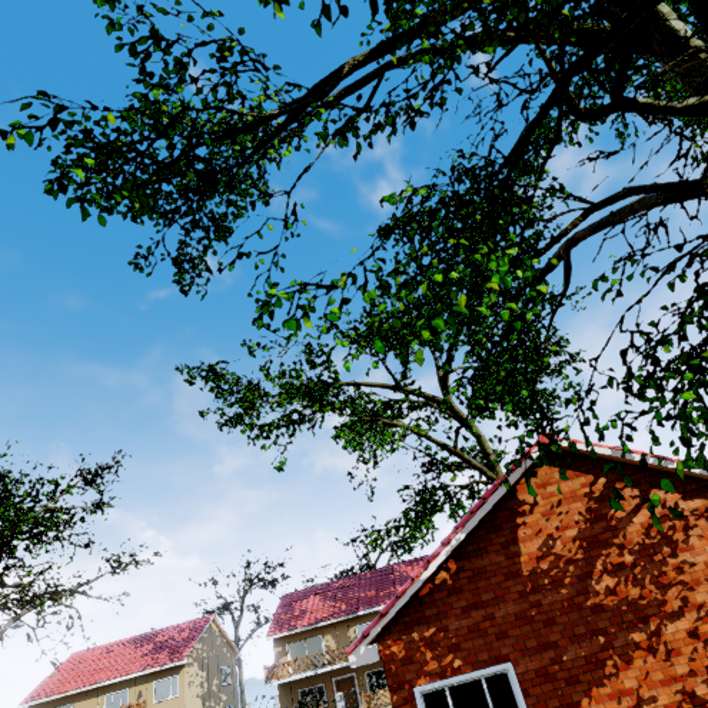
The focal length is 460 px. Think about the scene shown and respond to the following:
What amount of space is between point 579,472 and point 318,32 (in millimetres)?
10187

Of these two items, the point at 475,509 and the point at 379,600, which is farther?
the point at 379,600

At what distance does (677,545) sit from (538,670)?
3.89 m

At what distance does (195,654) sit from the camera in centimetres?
3674

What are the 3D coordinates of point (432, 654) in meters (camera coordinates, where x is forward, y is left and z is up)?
(9.16, -1.62, -6.17)

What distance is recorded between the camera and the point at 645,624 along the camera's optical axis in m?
8.79

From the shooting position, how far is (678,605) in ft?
29.0

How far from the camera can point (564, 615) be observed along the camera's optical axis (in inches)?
358

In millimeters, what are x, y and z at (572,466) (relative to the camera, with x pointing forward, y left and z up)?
(10578, -5138, -2666)

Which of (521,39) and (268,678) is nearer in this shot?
(521,39)

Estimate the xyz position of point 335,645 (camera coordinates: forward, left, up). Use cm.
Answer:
(3371, 136, -2197)

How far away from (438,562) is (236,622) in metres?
67.5

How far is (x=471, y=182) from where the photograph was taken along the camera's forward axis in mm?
9793

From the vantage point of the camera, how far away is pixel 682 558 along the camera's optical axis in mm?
9248

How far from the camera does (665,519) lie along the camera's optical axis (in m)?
9.67

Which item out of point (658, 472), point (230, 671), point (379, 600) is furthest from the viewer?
point (230, 671)

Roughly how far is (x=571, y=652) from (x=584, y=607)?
2.96ft

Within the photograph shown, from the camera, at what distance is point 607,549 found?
9.57 m

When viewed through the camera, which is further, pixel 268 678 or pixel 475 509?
pixel 268 678

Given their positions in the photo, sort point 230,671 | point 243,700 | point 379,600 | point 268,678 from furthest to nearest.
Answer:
point 243,700 > point 230,671 > point 379,600 > point 268,678

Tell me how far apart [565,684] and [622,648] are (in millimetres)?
1324

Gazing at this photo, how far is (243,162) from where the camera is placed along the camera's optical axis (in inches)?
304

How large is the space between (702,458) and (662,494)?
822 cm
